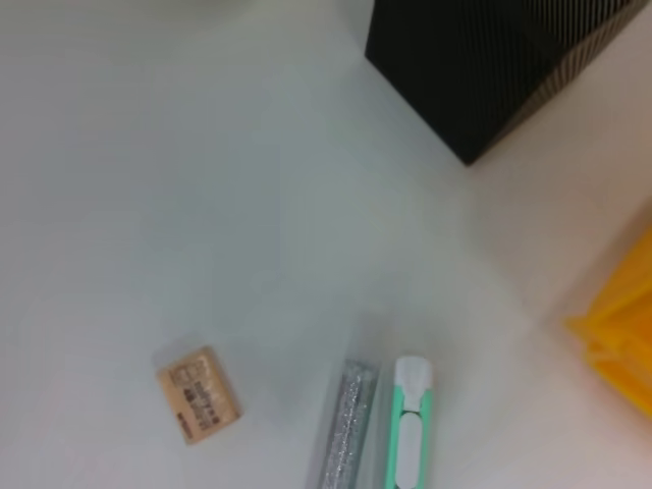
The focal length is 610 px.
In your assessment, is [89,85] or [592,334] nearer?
[592,334]

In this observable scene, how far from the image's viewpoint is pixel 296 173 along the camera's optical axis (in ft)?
0.89

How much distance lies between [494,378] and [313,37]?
172mm

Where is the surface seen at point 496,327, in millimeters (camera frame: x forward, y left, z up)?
(263, -70, -35)

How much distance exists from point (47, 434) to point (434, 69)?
0.690ft

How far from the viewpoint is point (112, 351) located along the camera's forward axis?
25.5 centimetres

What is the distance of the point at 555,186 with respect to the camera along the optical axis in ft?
0.91

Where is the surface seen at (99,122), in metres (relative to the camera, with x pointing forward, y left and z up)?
(0.273, 0.103, 0.054)

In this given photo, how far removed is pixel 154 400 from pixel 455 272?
13.6cm

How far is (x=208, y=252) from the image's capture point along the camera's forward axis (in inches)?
10.40

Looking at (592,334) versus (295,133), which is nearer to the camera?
(592,334)

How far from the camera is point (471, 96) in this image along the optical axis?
0.770ft

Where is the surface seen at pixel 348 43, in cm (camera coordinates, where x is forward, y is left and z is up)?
(28.5, -0.7, 9.3)

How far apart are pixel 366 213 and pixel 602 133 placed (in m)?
0.11

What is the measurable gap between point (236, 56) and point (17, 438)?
18.5 cm

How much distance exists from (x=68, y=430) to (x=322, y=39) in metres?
0.20

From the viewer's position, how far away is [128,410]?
0.822 feet

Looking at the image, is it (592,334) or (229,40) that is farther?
(229,40)

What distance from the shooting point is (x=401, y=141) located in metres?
0.28

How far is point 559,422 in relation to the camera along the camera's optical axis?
0.26 m

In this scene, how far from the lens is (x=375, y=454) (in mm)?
251
